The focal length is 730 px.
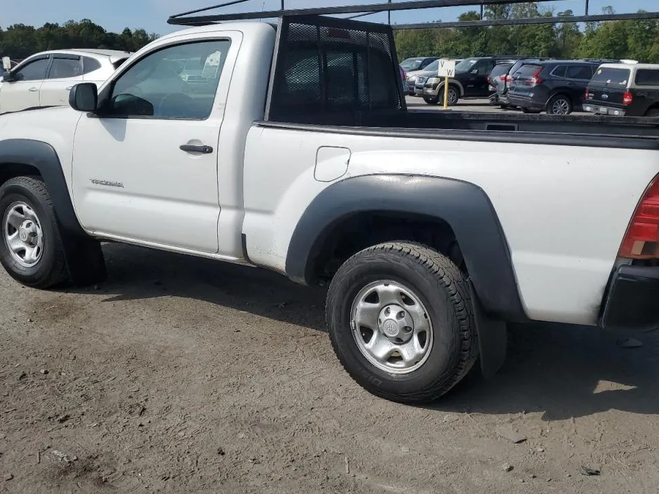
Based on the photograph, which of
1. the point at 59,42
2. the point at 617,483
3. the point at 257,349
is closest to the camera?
the point at 617,483

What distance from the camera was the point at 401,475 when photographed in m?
3.12

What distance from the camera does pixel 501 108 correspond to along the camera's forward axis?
22.2 m

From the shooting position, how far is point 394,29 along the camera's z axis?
5210 millimetres

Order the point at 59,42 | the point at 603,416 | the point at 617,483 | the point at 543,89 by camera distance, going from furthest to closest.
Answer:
the point at 59,42 > the point at 543,89 > the point at 603,416 > the point at 617,483

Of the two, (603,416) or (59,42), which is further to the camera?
(59,42)

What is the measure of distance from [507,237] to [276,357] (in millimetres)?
1642

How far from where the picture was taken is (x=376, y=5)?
3.88m

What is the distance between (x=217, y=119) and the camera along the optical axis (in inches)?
167

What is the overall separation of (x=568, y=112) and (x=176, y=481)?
18.8 meters

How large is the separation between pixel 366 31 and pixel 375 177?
1956 millimetres

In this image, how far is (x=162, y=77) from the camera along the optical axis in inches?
183

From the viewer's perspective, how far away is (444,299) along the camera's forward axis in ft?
11.3

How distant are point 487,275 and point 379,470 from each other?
0.99 metres

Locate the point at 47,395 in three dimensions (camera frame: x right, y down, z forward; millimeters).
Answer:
(-1429, 752, 3799)

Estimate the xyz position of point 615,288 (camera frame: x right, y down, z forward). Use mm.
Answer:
(1223, 177, 3101)

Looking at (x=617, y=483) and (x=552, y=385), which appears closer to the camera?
(x=617, y=483)

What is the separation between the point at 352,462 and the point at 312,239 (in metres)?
1.18

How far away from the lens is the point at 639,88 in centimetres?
1586

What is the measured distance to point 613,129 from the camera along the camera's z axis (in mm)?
4597

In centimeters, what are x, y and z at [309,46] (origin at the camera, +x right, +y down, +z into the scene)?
(-12, -127, 460)

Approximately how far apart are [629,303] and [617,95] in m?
14.6

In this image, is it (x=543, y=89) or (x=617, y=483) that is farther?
(x=543, y=89)
